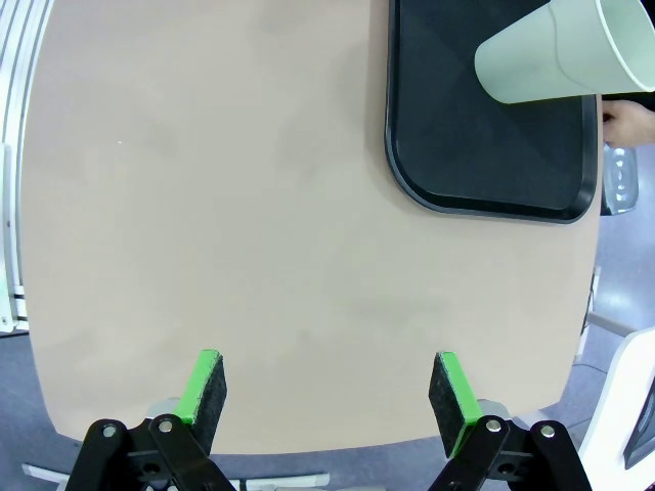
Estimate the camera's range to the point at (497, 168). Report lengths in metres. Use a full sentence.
The camera is separated from the point at (497, 168) by 0.320 m.

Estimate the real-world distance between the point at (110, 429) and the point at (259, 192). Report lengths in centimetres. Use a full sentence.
A straight line from the point at (110, 429) to the point at (259, 192) would be 22.5 cm long.

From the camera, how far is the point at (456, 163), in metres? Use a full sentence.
The distance between the lens and the point at (456, 163) is 0.310 m.

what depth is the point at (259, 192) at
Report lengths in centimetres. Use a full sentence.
From the lens, the point at (259, 192) is about 28.5 cm away.

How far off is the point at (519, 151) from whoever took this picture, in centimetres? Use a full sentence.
In camera coordinates, the point at (519, 151) has a depth of 32.3 cm.

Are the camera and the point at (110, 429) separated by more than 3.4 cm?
Yep.

